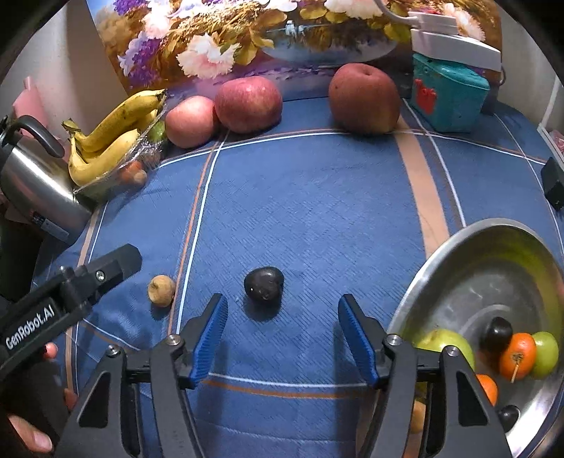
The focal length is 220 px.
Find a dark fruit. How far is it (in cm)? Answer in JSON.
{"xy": [263, 283], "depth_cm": 13.6}
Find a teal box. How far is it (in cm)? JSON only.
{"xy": [441, 104], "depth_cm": 14.9}
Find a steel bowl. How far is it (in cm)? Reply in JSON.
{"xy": [455, 299], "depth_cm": 11.6}
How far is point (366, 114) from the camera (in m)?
0.16
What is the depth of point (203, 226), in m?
0.19
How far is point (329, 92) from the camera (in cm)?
17.4
